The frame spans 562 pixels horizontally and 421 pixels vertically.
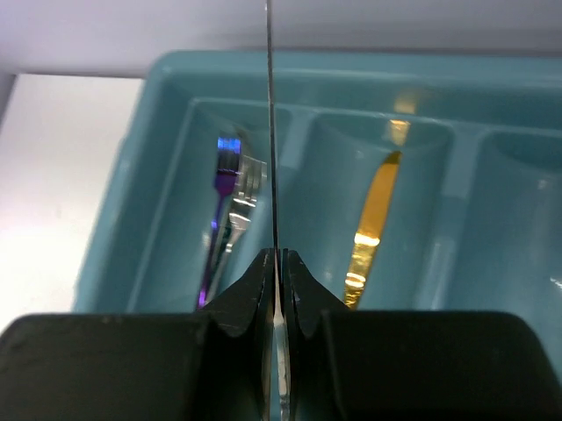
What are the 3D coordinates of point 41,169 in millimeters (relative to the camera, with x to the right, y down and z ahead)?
(-327, -55, 474)

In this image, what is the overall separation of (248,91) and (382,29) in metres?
0.108

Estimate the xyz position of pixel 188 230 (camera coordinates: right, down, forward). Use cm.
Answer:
(-8.6, 2.0, 33.4)

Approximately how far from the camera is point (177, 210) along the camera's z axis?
0.327m

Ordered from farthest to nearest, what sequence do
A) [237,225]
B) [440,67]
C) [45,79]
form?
[45,79] → [237,225] → [440,67]

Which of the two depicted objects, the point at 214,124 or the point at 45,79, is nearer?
the point at 214,124

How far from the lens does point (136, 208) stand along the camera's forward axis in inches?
11.50

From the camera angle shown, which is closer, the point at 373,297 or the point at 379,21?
the point at 379,21

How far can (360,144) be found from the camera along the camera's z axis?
290 millimetres

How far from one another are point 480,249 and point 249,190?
0.189 meters

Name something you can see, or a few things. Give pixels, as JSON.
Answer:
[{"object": "silver utensil", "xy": [272, 132]}]

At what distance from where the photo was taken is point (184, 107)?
31.3cm

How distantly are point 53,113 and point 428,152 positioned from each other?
1.639 ft

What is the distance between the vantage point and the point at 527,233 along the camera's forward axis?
23.6cm

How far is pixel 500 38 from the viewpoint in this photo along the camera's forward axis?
223 mm

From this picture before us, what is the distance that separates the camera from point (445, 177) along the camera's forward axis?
0.226 meters

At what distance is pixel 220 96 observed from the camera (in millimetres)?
296

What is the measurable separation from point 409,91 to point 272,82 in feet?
0.314
